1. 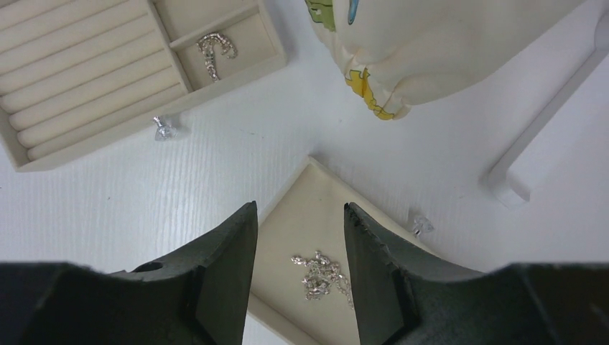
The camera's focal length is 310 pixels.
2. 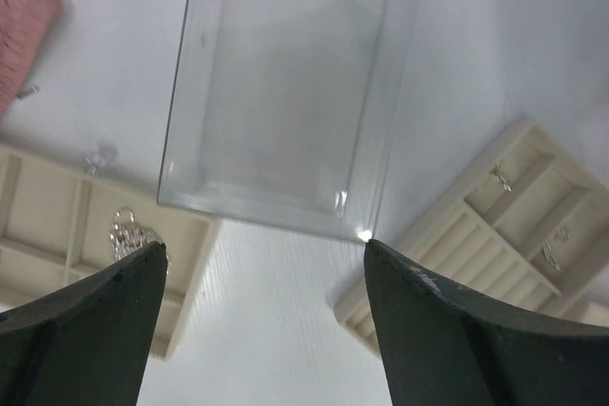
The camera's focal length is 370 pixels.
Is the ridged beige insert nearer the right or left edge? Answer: right
